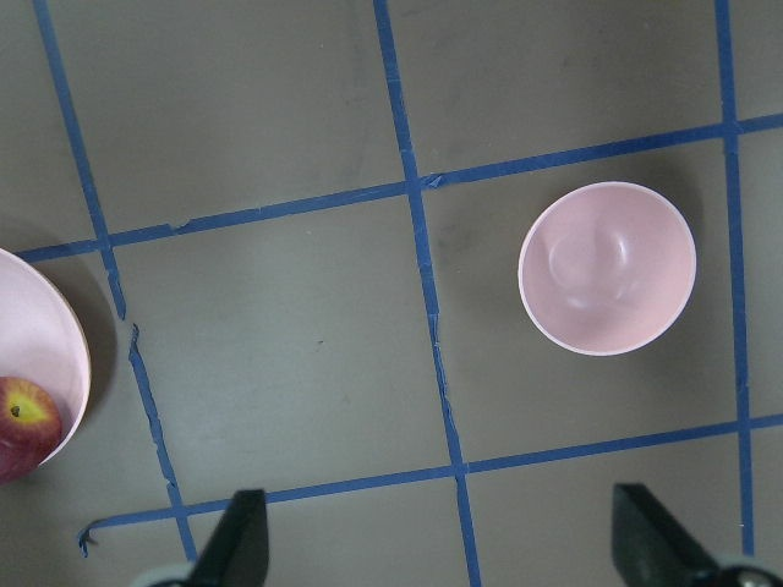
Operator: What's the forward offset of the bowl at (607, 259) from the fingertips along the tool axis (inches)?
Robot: 10.9 inches
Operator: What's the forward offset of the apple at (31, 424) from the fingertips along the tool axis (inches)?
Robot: 10.1 inches
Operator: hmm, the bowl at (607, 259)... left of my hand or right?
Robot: right
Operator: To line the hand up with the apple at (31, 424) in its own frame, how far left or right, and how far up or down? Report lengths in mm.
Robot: 287 millimetres to the left, 67 millimetres down
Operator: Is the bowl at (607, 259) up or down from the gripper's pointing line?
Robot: up
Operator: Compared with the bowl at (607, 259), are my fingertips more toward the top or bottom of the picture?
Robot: bottom
